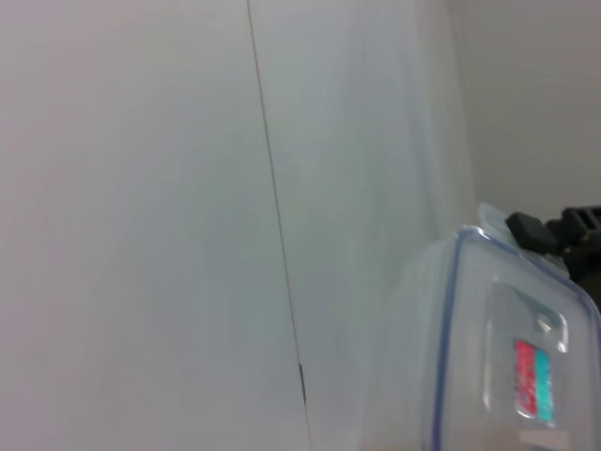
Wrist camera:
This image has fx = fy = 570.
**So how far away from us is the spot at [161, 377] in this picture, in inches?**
18.6in

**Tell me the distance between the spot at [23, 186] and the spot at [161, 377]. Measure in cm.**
18.8cm

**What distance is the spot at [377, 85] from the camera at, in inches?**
39.5in

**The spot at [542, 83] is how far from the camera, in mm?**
1403mm

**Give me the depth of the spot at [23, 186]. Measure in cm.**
38.7cm

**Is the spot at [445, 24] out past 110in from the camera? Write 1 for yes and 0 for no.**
0

